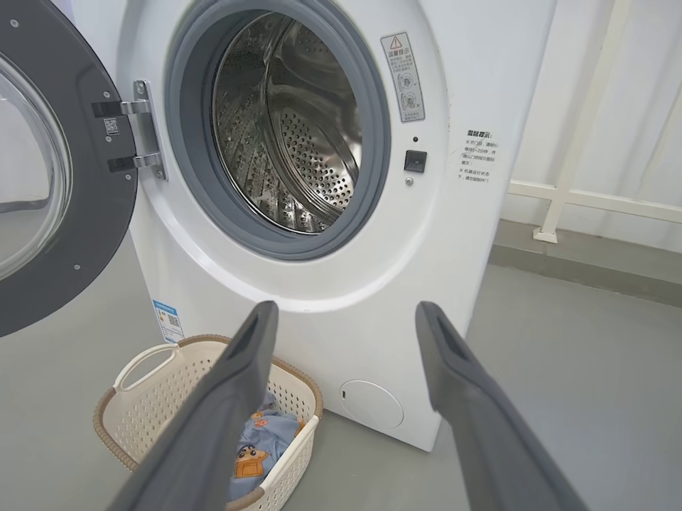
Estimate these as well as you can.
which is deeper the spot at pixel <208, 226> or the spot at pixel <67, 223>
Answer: spot at pixel <208, 226>
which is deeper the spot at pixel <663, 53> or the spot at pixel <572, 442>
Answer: spot at pixel <663, 53>
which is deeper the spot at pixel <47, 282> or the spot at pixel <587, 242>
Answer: spot at pixel <587, 242>
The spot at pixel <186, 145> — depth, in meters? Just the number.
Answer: 0.485
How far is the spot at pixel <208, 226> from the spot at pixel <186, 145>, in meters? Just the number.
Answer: 0.121
